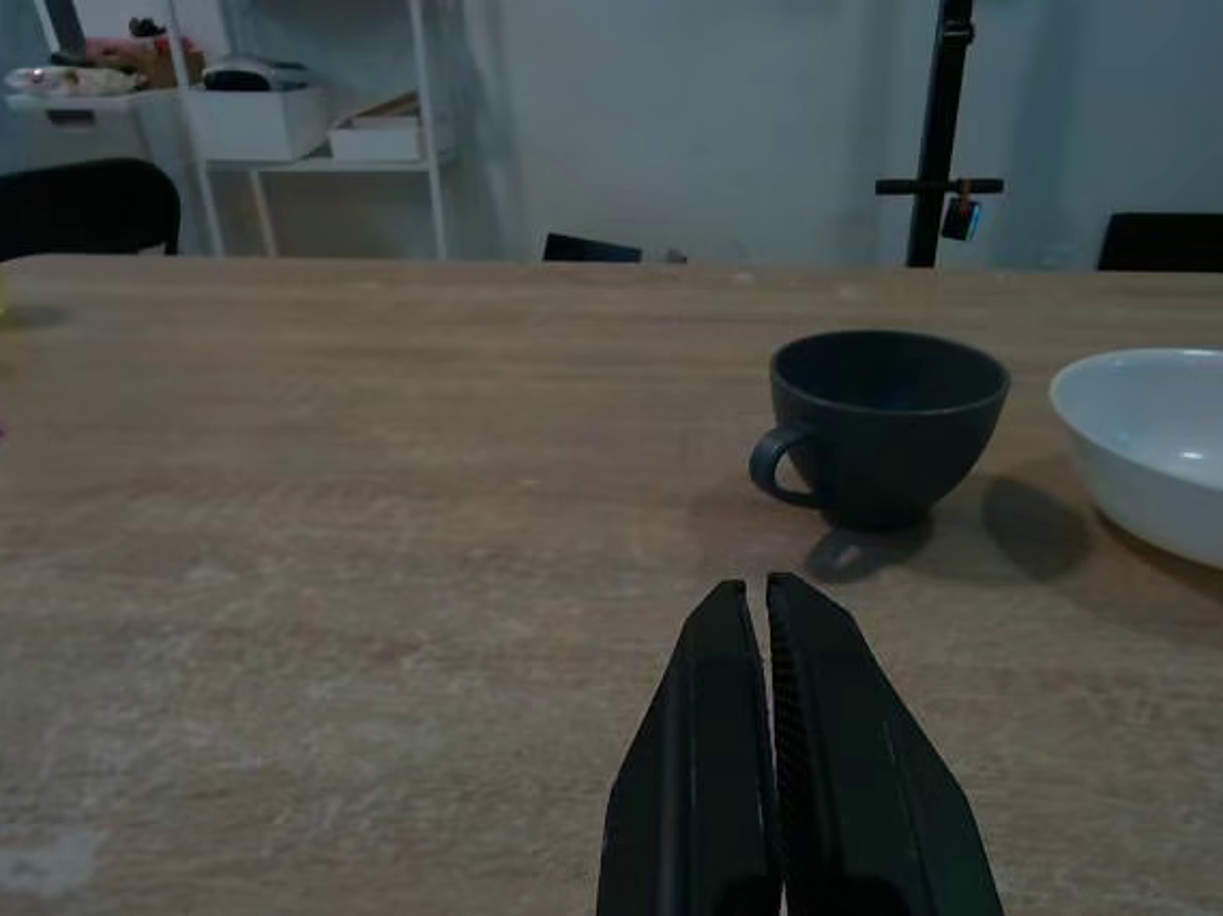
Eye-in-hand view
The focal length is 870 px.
Prompt: Judging by the image, how wide do you think the cup is in cm? Just the number.
Response: 7.7

Prompt: Along the viewing direction, how far away is the white bowl in cm? Just the number.
Response: 37.6

